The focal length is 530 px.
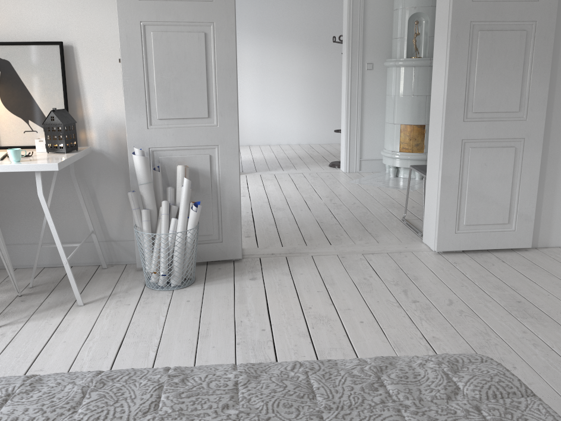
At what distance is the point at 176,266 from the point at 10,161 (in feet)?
3.33

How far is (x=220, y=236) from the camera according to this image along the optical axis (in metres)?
3.38

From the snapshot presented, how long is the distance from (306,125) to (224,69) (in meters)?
6.09

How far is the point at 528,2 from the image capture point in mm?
3202

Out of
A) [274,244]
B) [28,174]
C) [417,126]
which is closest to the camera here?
[28,174]

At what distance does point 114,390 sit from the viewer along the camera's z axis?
1003 millimetres

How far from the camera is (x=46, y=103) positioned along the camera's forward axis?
308 centimetres

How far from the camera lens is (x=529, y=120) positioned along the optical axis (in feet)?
11.1

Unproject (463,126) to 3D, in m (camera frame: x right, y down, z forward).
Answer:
(1.16, -0.53, 3.36)

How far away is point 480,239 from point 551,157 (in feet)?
2.34

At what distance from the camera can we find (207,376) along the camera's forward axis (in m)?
1.06

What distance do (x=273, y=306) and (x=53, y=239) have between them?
5.12ft

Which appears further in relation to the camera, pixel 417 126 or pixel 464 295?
pixel 417 126

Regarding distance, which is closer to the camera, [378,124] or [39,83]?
[39,83]

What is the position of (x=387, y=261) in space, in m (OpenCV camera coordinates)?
(0.70, 0.33, 3.45)

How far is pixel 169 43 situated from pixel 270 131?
20.1ft

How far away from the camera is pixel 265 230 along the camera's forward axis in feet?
13.6

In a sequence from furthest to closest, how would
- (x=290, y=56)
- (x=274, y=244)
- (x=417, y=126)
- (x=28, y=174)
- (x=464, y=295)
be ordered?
(x=290, y=56) > (x=417, y=126) > (x=274, y=244) > (x=28, y=174) > (x=464, y=295)

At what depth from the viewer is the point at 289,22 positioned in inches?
342

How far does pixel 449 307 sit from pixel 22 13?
289 cm

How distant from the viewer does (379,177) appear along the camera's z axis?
620cm

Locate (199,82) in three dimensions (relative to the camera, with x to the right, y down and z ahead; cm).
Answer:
(-48, -76, 311)

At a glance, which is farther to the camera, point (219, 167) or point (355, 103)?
point (355, 103)
